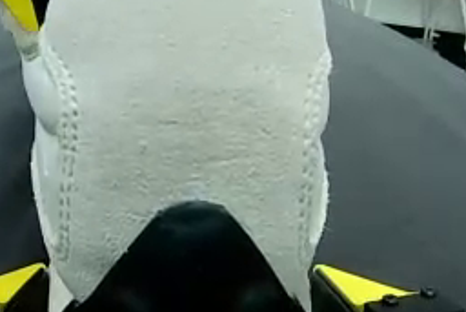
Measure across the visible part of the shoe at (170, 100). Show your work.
True size ≈ 6.1 cm
Endpoints: (33, 110), (329, 89)
Apparent size = √((329 − 33)² + (110 − 89)²) = 297 px
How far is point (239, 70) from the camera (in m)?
0.071
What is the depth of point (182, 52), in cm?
7.1
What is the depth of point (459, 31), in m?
3.462
